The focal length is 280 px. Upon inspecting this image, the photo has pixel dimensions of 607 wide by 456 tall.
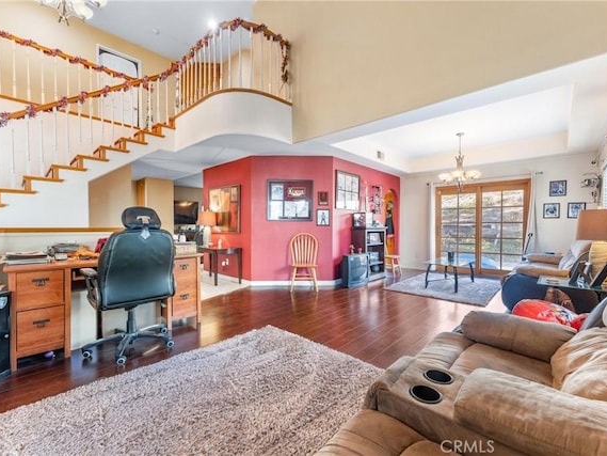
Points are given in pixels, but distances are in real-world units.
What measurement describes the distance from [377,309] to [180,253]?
99.5 inches

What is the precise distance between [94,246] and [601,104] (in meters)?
5.62

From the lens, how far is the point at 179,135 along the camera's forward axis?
4682mm

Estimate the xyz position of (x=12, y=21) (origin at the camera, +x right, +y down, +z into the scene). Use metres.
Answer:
(-4.91, -3.49, 4.92)

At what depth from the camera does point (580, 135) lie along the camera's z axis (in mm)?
3754

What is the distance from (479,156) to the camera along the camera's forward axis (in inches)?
228

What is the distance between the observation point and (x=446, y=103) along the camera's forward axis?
2.71m

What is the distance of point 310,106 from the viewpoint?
3994mm

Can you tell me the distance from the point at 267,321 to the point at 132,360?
132 cm

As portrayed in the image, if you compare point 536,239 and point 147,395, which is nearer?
point 147,395

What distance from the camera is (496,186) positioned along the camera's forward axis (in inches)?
232

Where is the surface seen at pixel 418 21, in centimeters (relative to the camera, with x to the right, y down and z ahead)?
(119, -211, 279)

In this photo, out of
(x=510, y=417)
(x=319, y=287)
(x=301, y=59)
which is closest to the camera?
(x=510, y=417)

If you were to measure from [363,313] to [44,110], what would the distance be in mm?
4766

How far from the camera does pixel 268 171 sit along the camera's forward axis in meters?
5.11

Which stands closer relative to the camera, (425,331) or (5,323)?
(5,323)

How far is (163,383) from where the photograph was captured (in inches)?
77.9

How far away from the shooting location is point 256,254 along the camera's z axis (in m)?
5.10

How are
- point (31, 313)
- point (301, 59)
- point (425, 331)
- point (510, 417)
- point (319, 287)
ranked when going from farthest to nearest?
1. point (319, 287)
2. point (301, 59)
3. point (425, 331)
4. point (31, 313)
5. point (510, 417)

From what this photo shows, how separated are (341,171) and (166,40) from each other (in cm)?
470

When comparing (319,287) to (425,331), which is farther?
(319,287)

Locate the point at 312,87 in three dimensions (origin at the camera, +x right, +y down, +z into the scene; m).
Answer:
(0.13, -2.01, 3.96)

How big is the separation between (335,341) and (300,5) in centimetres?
461
